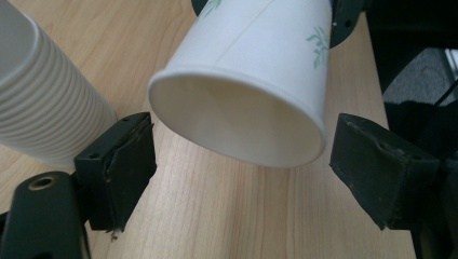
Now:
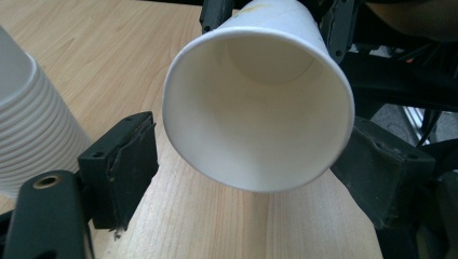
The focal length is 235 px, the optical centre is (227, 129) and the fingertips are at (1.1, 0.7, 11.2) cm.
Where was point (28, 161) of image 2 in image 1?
[50, 131]
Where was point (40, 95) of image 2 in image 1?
[48, 62]
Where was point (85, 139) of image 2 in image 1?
[103, 103]
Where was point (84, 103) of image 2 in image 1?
[97, 63]
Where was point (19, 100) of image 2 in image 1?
[28, 71]
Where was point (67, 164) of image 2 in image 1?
[88, 132]
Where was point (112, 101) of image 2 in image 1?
[125, 60]
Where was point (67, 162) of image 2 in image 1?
[88, 129]
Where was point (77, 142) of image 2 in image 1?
[95, 108]
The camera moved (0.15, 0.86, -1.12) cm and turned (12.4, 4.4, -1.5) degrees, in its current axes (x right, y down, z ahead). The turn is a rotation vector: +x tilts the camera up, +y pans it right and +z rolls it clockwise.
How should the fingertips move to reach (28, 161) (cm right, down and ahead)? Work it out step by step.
Match in image 1: (50, 131)
Lens distortion: small
Without the rotation = (50, 131) rotated by (-12.4, -4.4, 1.5) degrees = (14, 179)
Parallax in y = 179 - 161 = 18 px
Pixels from centre = 179 - 129 = 50 px
Depth = (focal length * move down - pixels from centre * move ahead) / parallax = (235 * 0.86 - 50 * (-1.12)) / 18 = (202.1 - (-56)) / 18 = 258.1 / 18 = 14.3 cm
Right of the camera: about -12.3 cm
Down from the camera: about 2.0 cm
From the fingertips = (right, down, depth) - fingertips = (-12.3, 2.0, 14.3) - (1.1, 0.7, 11.2) = (-13.4, 1.3, 3.1) cm
Is that point where the fingertips would close? no
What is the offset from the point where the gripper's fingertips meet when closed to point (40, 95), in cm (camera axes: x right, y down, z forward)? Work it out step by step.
Match in image 1: (48, 62)
Lens distortion: small
Without the rotation = (48, 62) rotated by (-12.4, -4.4, 1.5) degrees = (27, 107)
Parallax in x = 27 - 40 = -13 px
Pixels from centre = 27 - 227 = -200 px
Depth = (focal length * move right - pixels from centre * move ahead) / parallax = (235 * 0.15 - (-200) * (-1.12)) / (-13) = (35.25 - 224) / (-13) = -188.75 / (-13) = 14.5 cm
Right of the camera: about -11.7 cm
Down from the camera: about -2.1 cm
From the fingertips = (right, down, depth) - fingertips = (-11.7, -2.1, 14.5) - (1.1, 0.7, 11.2) = (-12.8, -2.8, 3.3) cm
Is that point where the fingertips would close? no
